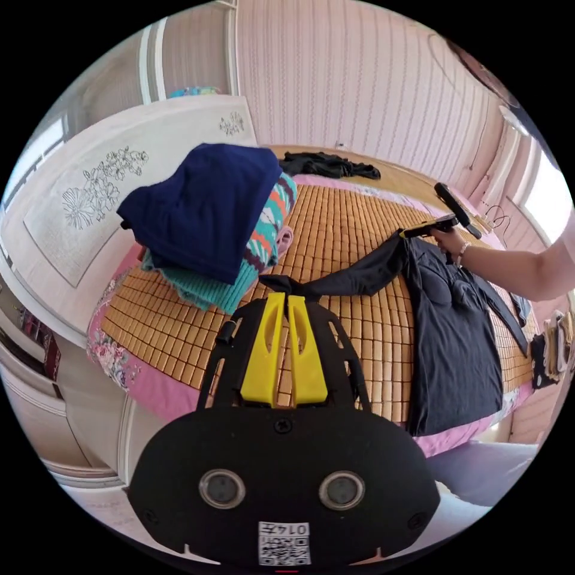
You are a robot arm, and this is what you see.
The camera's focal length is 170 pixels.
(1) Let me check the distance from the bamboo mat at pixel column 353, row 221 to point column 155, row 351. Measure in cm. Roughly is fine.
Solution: Best guess: 67 centimeters.
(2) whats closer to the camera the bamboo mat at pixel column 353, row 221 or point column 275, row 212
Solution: It's point column 275, row 212.
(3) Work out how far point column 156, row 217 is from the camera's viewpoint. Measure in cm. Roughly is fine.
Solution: Its depth is about 19 centimeters.
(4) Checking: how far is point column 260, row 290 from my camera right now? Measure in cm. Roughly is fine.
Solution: Close to 37 centimeters.
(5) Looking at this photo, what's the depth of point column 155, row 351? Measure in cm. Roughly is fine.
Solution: 29 centimeters.
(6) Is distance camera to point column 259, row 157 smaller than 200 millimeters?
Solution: No.
